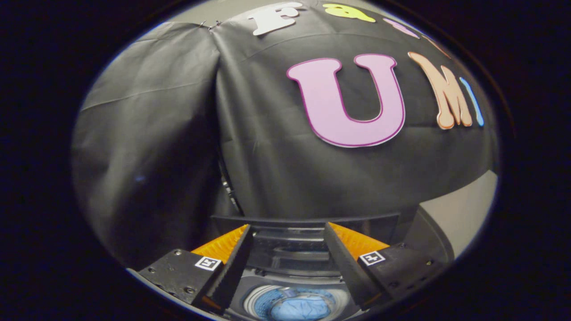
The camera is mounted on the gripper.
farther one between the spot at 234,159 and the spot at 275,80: spot at 234,159
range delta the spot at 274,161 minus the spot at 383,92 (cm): 14.8
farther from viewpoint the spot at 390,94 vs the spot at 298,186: spot at 298,186
